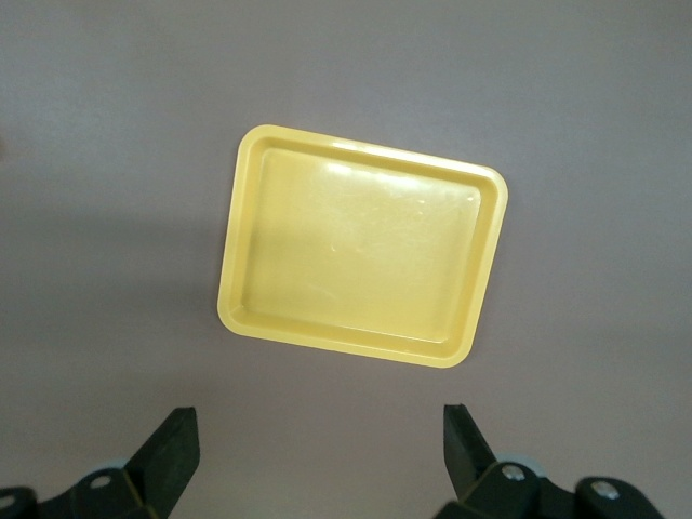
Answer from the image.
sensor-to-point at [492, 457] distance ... 0.114 m.
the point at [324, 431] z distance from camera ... 0.594 m.
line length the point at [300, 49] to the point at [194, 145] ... 0.177 m.
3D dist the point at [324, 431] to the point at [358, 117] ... 0.432 m.
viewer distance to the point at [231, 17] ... 0.499 m.
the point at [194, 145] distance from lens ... 0.524 m.
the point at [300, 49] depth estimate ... 0.507 m.
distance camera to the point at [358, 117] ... 0.522 m.
